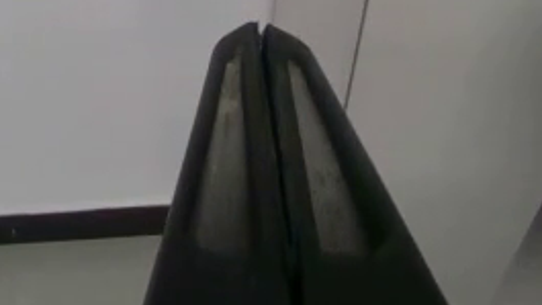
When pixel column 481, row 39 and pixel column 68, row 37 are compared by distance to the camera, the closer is pixel column 481, row 39.
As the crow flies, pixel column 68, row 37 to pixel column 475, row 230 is 525 mm.
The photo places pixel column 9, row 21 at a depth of 779 mm.
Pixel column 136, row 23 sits 812 mm from the camera.
